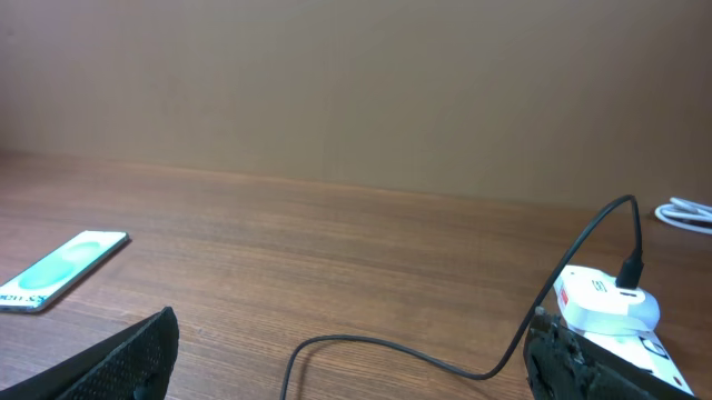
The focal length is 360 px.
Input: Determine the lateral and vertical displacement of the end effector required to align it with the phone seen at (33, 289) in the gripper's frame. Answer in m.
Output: 0.338 m left, 0.172 m down
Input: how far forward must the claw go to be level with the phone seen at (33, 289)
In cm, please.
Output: 22.9 cm
